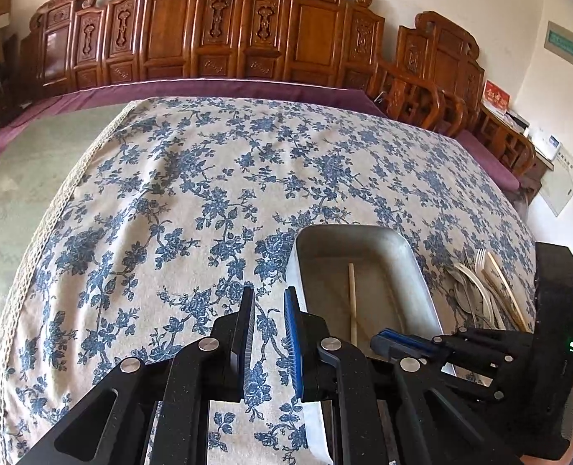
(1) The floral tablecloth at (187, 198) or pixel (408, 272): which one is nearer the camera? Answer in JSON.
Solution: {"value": "pixel (408, 272)"}
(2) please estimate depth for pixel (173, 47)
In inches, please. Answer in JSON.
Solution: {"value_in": 35.3}
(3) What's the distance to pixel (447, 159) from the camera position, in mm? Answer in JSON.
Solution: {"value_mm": 563}
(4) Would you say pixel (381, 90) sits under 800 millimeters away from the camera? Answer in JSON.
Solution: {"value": false}
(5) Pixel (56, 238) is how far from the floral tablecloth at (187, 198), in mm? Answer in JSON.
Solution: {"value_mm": 188}
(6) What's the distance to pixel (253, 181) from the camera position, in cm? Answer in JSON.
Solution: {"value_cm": 35.1}
